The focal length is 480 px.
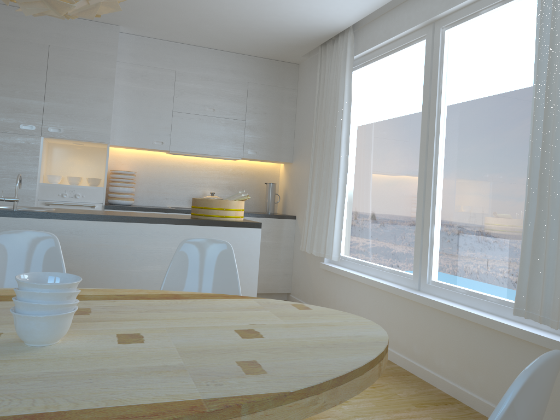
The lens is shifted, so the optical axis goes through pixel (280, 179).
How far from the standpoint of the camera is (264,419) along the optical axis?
3.10ft

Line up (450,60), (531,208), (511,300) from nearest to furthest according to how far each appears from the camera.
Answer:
(531,208) < (511,300) < (450,60)

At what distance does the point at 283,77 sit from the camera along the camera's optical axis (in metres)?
5.55

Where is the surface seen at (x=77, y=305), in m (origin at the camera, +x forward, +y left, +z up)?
(1.58, 0.66, -0.41)

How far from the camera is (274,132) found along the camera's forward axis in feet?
18.1

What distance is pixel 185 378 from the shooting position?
1019mm

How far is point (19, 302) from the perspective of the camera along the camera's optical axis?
1.13 metres

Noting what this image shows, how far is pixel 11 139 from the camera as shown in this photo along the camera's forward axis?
14.3 feet

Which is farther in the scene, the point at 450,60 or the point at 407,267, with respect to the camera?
the point at 407,267

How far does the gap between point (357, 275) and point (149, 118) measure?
8.71ft

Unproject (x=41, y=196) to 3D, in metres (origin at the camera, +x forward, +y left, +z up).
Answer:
(4.46, 2.20, -0.15)

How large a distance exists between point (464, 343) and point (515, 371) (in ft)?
1.25

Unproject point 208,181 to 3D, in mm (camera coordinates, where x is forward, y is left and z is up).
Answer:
(5615, 828, -21)

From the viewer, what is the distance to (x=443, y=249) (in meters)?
3.25

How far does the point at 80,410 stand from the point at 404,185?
3166 mm

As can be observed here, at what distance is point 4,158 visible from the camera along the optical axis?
4.34 meters

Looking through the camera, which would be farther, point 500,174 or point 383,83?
point 383,83

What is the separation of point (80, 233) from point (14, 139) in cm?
202

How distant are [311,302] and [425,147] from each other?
212 centimetres

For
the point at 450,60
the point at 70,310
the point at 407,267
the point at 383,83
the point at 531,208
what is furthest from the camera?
the point at 383,83

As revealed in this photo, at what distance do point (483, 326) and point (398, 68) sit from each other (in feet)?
6.85

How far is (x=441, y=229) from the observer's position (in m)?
3.28

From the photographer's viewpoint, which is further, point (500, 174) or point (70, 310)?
point (500, 174)
